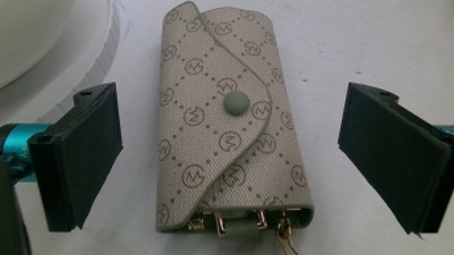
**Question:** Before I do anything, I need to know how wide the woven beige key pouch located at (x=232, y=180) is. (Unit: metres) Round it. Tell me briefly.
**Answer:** My estimate is 0.06 m.

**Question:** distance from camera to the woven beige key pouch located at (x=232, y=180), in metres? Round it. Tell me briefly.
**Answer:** Approximately 0.10 m.

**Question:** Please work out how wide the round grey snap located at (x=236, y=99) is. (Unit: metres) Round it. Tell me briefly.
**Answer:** My estimate is 0.01 m.

